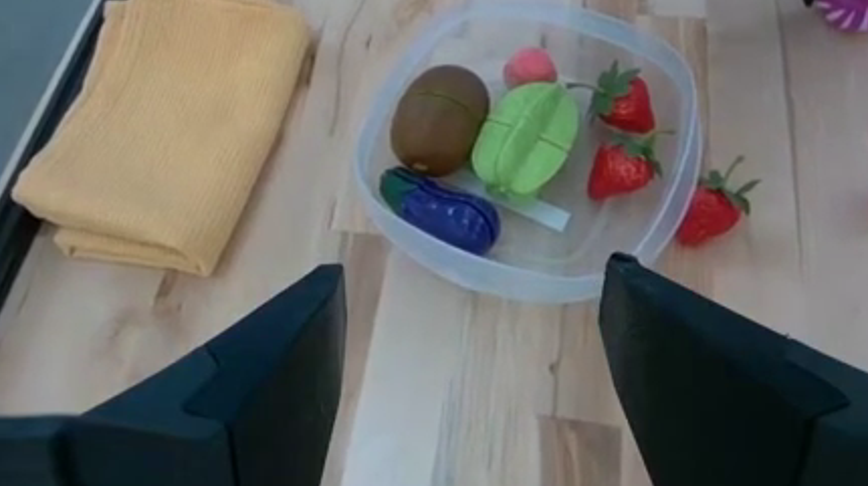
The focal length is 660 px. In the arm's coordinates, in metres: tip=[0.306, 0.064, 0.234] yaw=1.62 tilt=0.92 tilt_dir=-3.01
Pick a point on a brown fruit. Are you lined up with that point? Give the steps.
Brown fruit: pixel (445, 105)
Where the gripper would land, going straight down: (490, 483)
Gap right in the picture ≈ -0.010 m
Gap up in the picture ≈ 0.179 m
Picture right, in the arm's axes = (cos(yaw), sin(yaw)) = (cos(1.62), sin(1.62)) = (-0.049, 0.999)
Picture up, in the arm's axes = (-sin(yaw), cos(yaw)) = (-0.999, -0.049)
Move = gap right · picture right + gap up · picture up = -0.010 · (-0.049, 0.999) + 0.179 · (-0.999, -0.049) = (-0.178, -0.019) m
New position = tip + move = (0.306, 0.064) + (-0.178, -0.019) = (0.128, 0.045) m
Length of the move = √((-0.178)² + (-0.019)²) = 0.179 m
Lined up (within 0.02 m)? 0.179 ≥ 0.02, so no
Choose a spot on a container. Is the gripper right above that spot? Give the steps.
Container: pixel (588, 41)
Where the gripper would land, going straight down: (490, 483)
Gap right in the picture ≈ 0.074 m
Gap up in the picture ≈ 0.230 m
Picture right, in the arm's axes = (cos(yaw), sin(yaw)) = (cos(1.62), sin(1.62)) = (-0.049, 0.999)
Picture up, in the arm's axes = (-sin(yaw), cos(yaw)) = (-0.999, -0.049)
Move = gap right · picture right + gap up · picture up = 0.074 · (-0.049, 0.999) + 0.230 · (-0.999, -0.049) = (-0.233, 0.063) m
New position = tip + move = (0.306, 0.064) + (-0.233, 0.063) = (0.073, 0.127) m
Length of the move = √((-0.233)² + 0.063²) = 0.241 m
Lined up (within 0.02 m)? 0.241 ≥ 0.02, so no
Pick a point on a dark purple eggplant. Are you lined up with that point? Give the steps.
Dark purple eggplant: pixel (445, 210)
Where the gripper would land, going straight down: (490, 483)
Gap right in the picture ≈ -0.014 m
Gap up in the picture ≈ 0.126 m
Picture right, in the arm's axes = (cos(yaw), sin(yaw)) = (cos(1.62), sin(1.62)) = (-0.049, 0.999)
Picture up, in the arm's axes = (-sin(yaw), cos(yaw)) = (-0.999, -0.049)
Move = gap right · picture right + gap up · picture up = -0.014 · (-0.049, 0.999) + 0.126 · (-0.999, -0.049) = (-0.125, -0.020) m
New position = tip + move = (0.306, 0.064) + (-0.125, -0.020) = (0.181, 0.044) m
Length of the move = √((-0.125)² + (-0.020)²) = 0.127 m
Lined up (within 0.02 m)? 0.127 ≥ 0.02, so no
